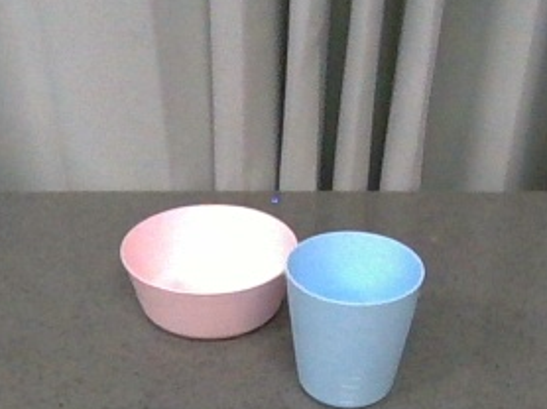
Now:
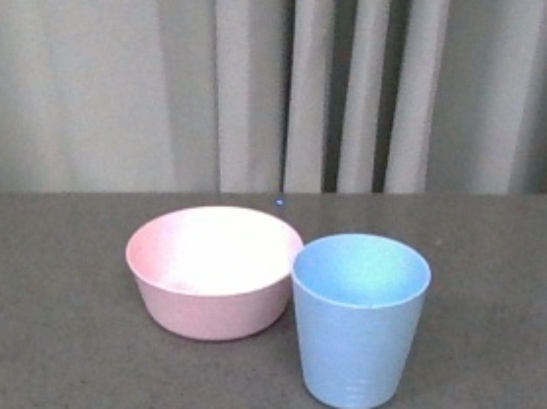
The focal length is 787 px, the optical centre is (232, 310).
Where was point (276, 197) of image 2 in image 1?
[271, 195]
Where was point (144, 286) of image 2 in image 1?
[139, 284]
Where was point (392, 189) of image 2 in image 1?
[388, 187]
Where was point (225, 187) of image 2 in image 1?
[220, 185]
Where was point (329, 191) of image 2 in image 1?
[324, 189]
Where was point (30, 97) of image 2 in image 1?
[25, 96]
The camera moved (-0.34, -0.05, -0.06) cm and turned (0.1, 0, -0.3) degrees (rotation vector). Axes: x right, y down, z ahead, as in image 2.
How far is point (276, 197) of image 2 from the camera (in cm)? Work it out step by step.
Same point in image 1: (271, 195)
Lens distortion: small
With the camera's turn undone = (271, 195) rotated by (-0.1, 0, 0.3) degrees = (272, 197)
Shift in x = 272 - 276 = -4 px, too small to triangulate
Depth by eye ~ 70.8 cm
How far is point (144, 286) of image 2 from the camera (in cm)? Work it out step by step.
Same point in image 1: (139, 284)
Lens distortion: small
With the camera's turn undone = (139, 284) rotated by (-0.1, 0, 0.3) degrees = (139, 285)
Shift in x = 139 - 144 = -5 px, too small to triangulate
Depth by eye ~ 51.5 cm
